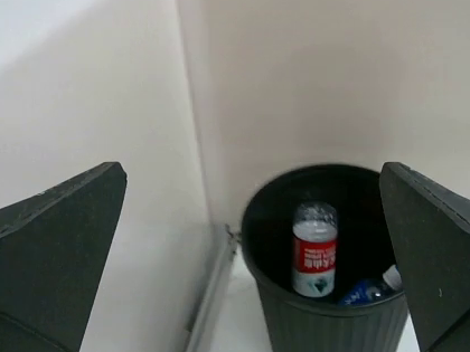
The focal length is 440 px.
Question: Measured only along the gripper's pointing direction, how far away from the fingertips is the bin at 326,343? Give it in millimetres.
Answer: Around 35 mm forward.

Question: Which direction, left or right, aligns the end effector with the bin at 326,343?
Answer: Looks like right.

